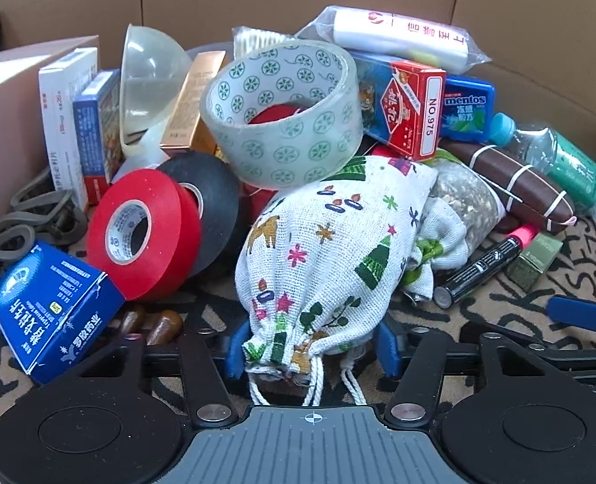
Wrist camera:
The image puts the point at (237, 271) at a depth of 0.146 m.
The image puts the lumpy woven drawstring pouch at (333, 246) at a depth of 0.132 m.
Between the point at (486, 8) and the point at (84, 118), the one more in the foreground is the point at (84, 118).
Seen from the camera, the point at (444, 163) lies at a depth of 0.228 m.
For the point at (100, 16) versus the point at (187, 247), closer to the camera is the point at (187, 247).
